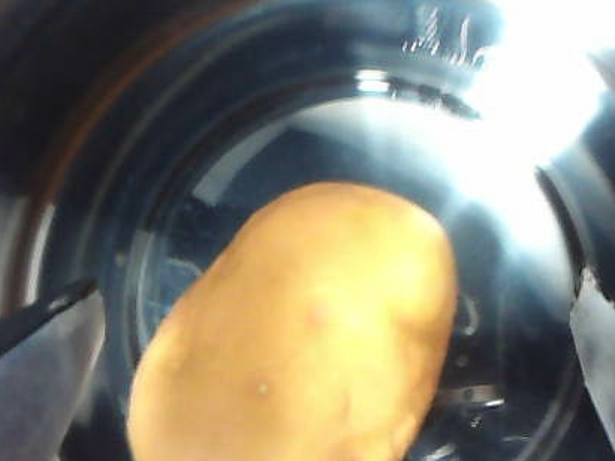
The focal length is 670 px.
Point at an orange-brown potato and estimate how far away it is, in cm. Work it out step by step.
Location: (313, 316)
Endpoints: (171, 313), (417, 426)
Apparent span = √((417 - 171)² + (426 - 313)²) = 271 px
Real span ≈ 5.5 cm
Depth = focal length · real span / apparent span = 670 · 5.5 / 271 = 13.6 cm
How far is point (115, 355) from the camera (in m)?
0.19
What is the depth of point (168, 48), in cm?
19.7
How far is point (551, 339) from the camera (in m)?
0.19
